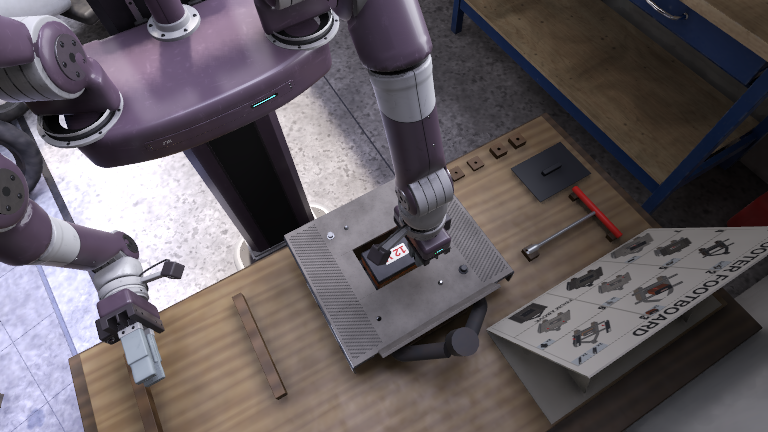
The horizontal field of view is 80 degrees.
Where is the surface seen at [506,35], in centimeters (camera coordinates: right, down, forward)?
(56.9, -83.9, 211.7)

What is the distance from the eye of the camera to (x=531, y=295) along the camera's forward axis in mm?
910

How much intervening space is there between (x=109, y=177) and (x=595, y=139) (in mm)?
2265

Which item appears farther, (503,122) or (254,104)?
(503,122)

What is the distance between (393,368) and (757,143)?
1.982 meters

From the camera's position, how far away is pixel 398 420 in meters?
0.810

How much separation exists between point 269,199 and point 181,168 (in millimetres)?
959

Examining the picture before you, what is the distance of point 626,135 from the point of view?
181.6 centimetres

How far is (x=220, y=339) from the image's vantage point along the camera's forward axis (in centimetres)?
89.1

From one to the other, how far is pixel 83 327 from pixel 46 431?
36.7cm

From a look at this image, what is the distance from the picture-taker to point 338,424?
0.810 meters

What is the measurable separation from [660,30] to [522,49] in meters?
0.635

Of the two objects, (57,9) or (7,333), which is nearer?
(7,333)

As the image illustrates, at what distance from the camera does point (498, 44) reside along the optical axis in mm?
2204

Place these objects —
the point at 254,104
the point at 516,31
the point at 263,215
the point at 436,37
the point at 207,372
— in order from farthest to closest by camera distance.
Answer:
the point at 436,37 → the point at 516,31 → the point at 263,215 → the point at 207,372 → the point at 254,104

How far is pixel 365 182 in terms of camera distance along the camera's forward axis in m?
2.049

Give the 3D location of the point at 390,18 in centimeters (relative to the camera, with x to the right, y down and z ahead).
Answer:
(0.6, -18.9, 43.7)

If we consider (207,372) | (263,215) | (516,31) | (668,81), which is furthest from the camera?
(516,31)

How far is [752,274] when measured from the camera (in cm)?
177.5

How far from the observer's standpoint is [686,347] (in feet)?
2.838

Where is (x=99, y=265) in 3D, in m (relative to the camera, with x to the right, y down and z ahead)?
(-0.436, 0.076, 0.699)

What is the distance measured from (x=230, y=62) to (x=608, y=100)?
167.9 cm
